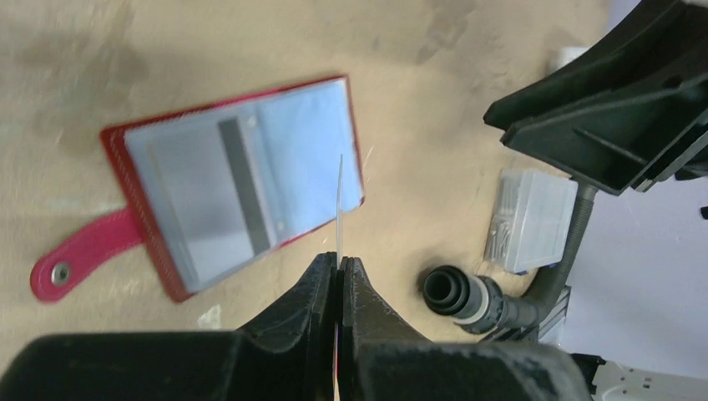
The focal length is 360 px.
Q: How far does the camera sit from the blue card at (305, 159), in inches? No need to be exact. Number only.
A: 10
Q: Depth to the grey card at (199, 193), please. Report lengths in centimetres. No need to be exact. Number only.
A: 20
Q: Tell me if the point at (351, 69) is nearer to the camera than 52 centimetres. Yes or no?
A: yes
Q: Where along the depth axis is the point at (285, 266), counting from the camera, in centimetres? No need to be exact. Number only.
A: 26
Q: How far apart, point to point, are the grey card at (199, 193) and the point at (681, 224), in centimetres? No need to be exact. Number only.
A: 84
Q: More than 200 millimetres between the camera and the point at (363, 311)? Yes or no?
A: no
